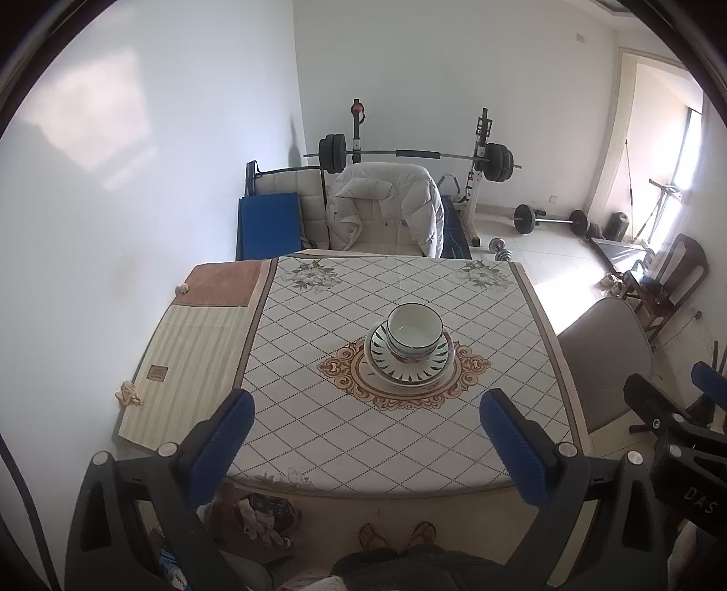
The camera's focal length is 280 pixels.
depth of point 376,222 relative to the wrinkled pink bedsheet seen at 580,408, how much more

There isn't a wrinkled pink bedsheet in this view.

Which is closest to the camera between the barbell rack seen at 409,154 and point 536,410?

point 536,410

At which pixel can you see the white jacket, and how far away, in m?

386,209, 1.31 metres

